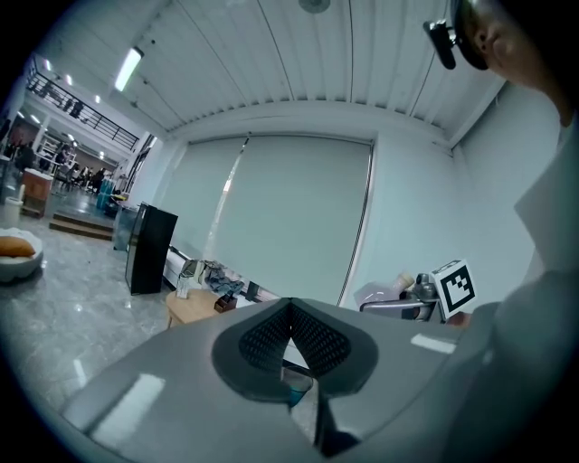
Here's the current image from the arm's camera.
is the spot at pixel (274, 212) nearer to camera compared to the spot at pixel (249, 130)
Yes.
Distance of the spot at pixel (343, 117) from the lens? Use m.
~1.25 metres.
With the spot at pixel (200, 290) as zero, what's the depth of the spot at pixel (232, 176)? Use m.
~0.67 metres.
